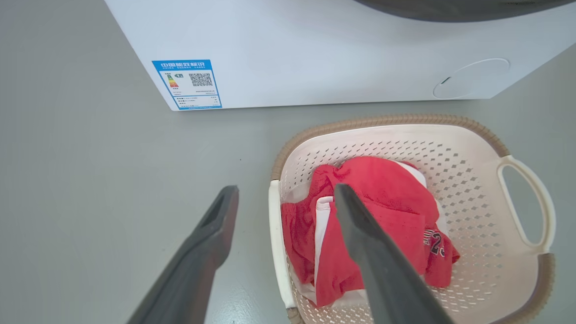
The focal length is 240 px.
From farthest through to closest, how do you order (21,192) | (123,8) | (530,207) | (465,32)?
(530,207) → (21,192) → (465,32) → (123,8)

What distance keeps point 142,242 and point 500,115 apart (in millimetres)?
692

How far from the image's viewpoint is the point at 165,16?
217 mm

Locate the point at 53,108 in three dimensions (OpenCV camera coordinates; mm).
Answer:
(-383, -87, 377)

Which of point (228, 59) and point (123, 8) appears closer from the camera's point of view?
point (123, 8)

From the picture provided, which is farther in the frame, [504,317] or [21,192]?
[21,192]

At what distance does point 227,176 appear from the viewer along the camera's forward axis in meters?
0.38

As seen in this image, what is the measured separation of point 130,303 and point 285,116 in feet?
1.13

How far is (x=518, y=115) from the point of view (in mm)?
487

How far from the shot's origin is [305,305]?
0.947 ft

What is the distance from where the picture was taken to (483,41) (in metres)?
0.27

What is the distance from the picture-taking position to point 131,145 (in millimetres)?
374

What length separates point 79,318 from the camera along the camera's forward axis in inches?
11.81

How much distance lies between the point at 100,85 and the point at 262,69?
302 millimetres

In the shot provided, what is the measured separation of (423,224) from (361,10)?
0.26 m

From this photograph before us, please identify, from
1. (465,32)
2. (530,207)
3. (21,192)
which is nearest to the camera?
(465,32)

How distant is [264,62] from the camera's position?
11.37 inches

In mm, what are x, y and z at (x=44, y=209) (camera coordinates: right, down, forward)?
(-350, 68, 334)

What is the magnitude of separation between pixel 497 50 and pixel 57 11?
0.74 metres

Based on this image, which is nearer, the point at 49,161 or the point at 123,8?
the point at 123,8

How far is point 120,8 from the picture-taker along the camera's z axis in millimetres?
206

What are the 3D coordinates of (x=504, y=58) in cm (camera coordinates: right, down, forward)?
(29.2, -14.0, 30.7)

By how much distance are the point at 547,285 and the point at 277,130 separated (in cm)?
38.4
